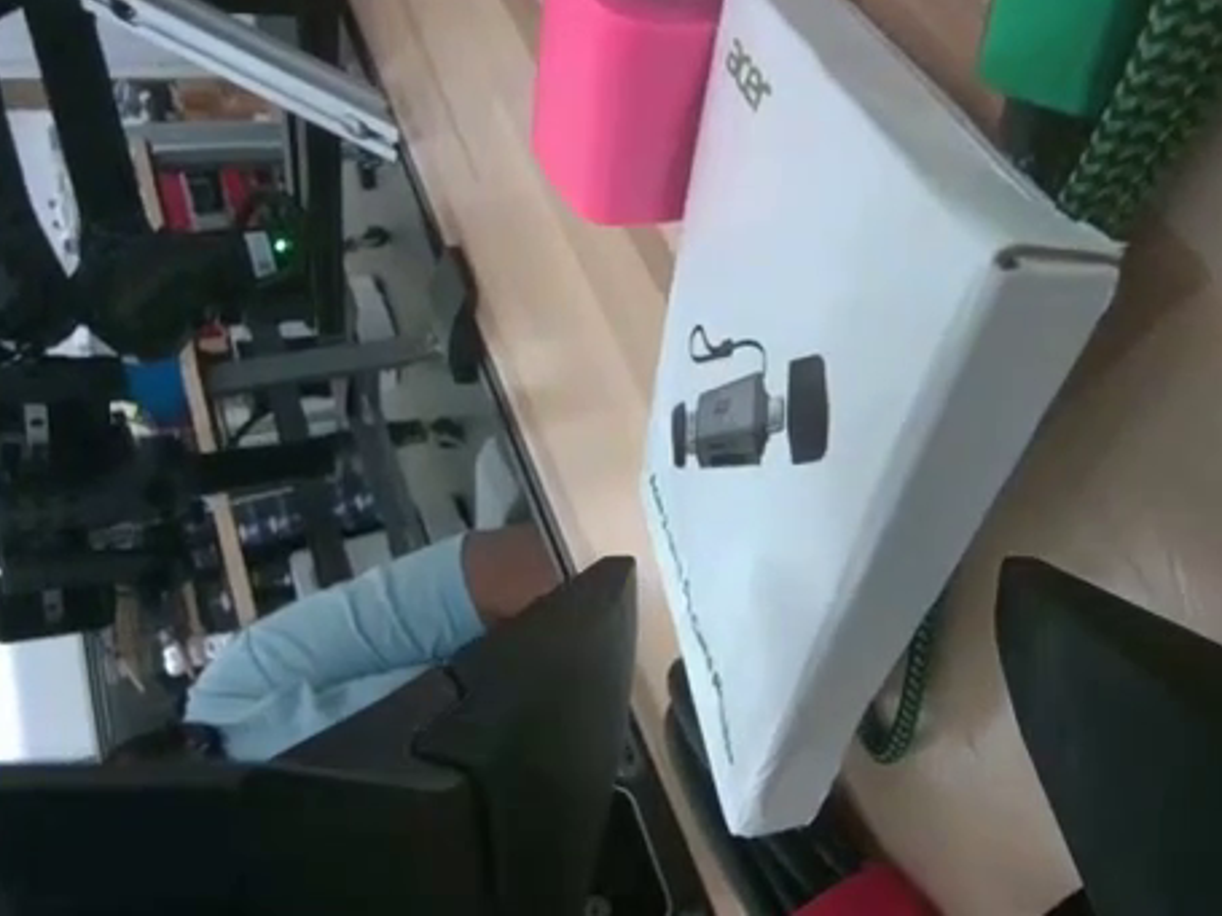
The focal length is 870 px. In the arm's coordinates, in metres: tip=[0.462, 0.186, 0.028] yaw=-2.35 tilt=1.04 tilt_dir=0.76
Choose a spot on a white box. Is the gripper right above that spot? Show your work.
White box: pixel (855, 433)
Going straight down, the gripper lands at: (834, 581)
Gap right in the picture ≈ 0.003 m
Gap up in the picture ≈ 0.021 m
Picture right, in the arm's axes = (cos(yaw), sin(yaw)) = (cos(-2.35), sin(-2.35)) = (-0.703, -0.711)
Picture up, in the arm's axes = (-sin(yaw), cos(yaw)) = (0.711, -0.703)
Move = gap right · picture right + gap up · picture up = 0.003 · (-0.703, -0.711) + 0.021 · (0.711, -0.703) = (0.013, -0.017) m
Target = tip + move = (0.462, 0.186) + (0.013, -0.017) = (0.475, 0.169) m
Distance to move = √(0.013² + (-0.017)²) = 0.021 m
Lined up (within 0.02 m)? 0.021 ≥ 0.02, so no
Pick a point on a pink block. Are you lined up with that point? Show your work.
Pink block: pixel (656, 71)
Going straight down, the gripper lands at: (834, 581)
Gap right in the picture ≈ -0.058 m
Gap up in the picture ≈ 0.064 m
Picture right, in the arm's axes = (cos(yaw), sin(yaw)) = (cos(-2.35), sin(-2.35)) = (-0.703, -0.711)
Picture up, in the arm's axes = (-sin(yaw), cos(yaw)) = (0.711, -0.703)
Move = gap right · picture right + gap up · picture up = -0.058 · (-0.703, -0.711) + 0.064 · (0.711, -0.703) = (0.086, -0.004) m
Target = tip + move = (0.462, 0.186) + (0.086, -0.004) = (0.548, 0.182) m
Distance to move = √(0.086² + (-0.004)²) = 0.086 m
Lined up (within 0.02 m)? 0.086 ≥ 0.02, so no
